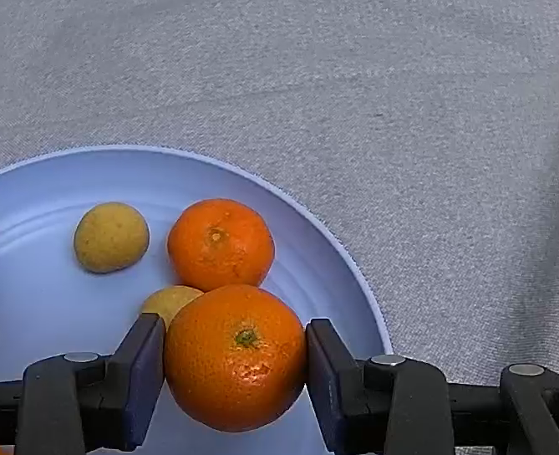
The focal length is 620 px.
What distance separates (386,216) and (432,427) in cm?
19.1

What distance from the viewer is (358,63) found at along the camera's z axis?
1.043 ft

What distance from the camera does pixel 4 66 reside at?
0.313 m

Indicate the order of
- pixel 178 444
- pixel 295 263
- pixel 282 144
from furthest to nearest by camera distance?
pixel 282 144 → pixel 295 263 → pixel 178 444

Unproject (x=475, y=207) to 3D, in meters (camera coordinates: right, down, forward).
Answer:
(0.087, -0.008, 0.271)

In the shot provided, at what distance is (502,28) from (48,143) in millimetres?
259

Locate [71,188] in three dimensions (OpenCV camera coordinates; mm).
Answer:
(-85, -15, 249)

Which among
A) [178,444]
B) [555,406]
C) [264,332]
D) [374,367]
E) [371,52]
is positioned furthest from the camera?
[371,52]

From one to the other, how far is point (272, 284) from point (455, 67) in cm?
16.5

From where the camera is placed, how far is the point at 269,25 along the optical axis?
0.331 meters

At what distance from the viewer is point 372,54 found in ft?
1.057

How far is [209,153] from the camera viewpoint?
283 mm

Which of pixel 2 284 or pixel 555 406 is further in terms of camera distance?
pixel 2 284

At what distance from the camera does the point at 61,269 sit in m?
0.240

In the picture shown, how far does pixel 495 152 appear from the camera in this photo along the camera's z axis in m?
0.289

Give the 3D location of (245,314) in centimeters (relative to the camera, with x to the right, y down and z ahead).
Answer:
(-0.7, 1.9, 14.0)

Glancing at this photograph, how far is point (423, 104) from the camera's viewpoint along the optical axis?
304 millimetres

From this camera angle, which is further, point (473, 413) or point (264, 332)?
point (264, 332)

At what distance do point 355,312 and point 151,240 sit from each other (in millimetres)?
86

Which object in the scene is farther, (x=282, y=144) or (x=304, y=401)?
(x=282, y=144)

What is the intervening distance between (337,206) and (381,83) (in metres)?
0.081

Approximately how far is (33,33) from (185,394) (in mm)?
271

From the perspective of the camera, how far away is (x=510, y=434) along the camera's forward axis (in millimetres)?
85
